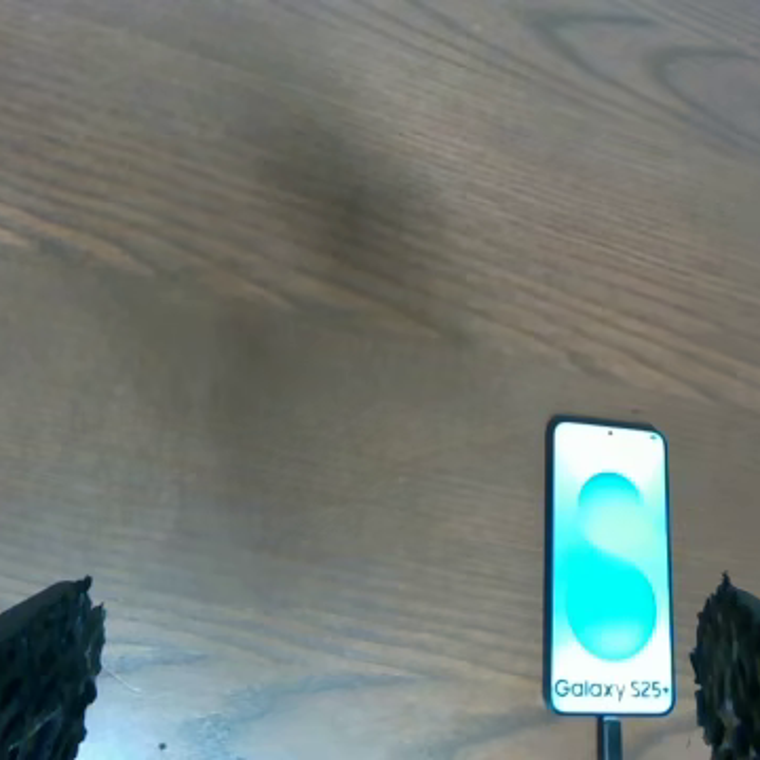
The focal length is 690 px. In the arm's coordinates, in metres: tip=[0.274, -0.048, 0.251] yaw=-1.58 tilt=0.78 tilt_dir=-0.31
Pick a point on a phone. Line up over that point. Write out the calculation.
Phone: at (606, 503)
Going straight down, the gripper lands at: (250, 591)
Error right in the image: about 0.194 m
Error up in the image: about 0.050 m
Image right, in the arm's axes = (cos(yaw), sin(yaw)) = (cos(-1.58), sin(-1.58)) = (-0.009, -1.000)
Image up, in the arm's axes = (-sin(yaw), cos(yaw)) = (1.000, -0.009)
Move = error right * image right + error up * image up = 0.194 * (-0.009, -1.000) + 0.050 * (1.000, -0.009) = (0.048, -0.194) m
New position = tip + move = (0.274, -0.048) + (0.048, -0.194) = (0.322, -0.242) m
Length of the move = sqrt(0.048^2 + (-0.194)^2) = 0.200 m
Lined up before the move (within 0.02 m)? 0.200 >= 0.02, so no
